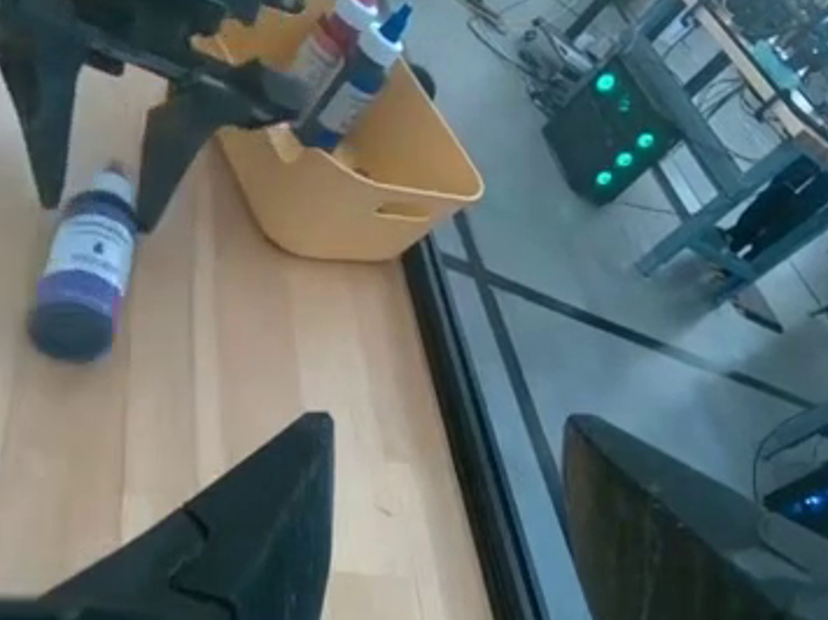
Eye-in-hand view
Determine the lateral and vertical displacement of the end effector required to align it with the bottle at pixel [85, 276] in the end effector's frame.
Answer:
5.0 in left and 1.1 in down
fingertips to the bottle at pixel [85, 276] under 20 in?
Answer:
yes
